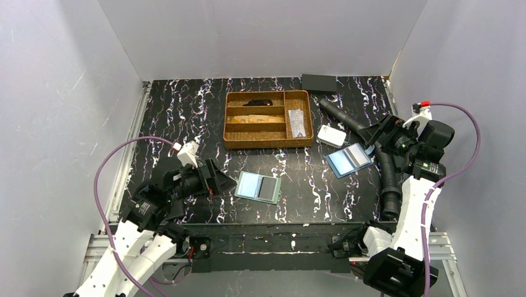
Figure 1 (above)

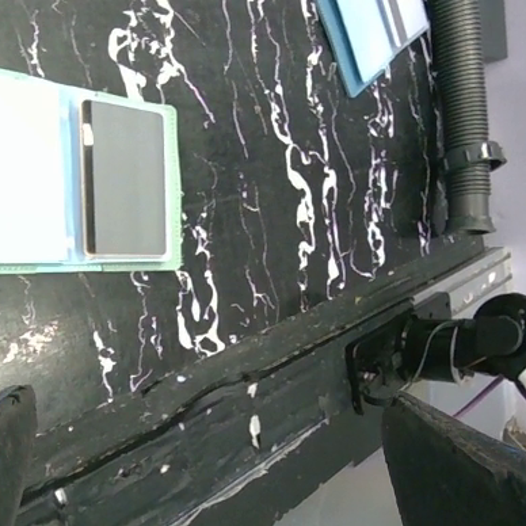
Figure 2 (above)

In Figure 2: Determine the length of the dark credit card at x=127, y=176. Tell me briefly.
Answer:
Maybe 0.088 metres.
